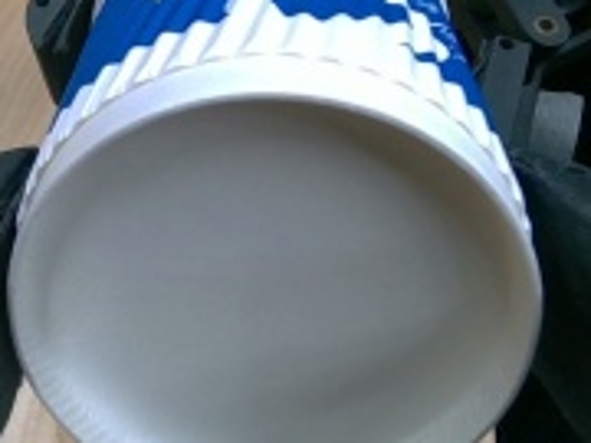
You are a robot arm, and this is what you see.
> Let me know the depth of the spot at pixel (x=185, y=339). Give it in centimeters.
~7.6 centimeters
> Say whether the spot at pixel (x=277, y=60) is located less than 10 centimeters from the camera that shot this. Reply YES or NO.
YES
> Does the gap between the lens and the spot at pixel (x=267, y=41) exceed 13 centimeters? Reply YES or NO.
NO
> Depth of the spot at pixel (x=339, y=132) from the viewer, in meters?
~0.066 meters
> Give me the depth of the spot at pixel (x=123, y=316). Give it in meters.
~0.074 meters
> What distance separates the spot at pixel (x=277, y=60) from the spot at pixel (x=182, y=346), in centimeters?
~3.2 centimeters
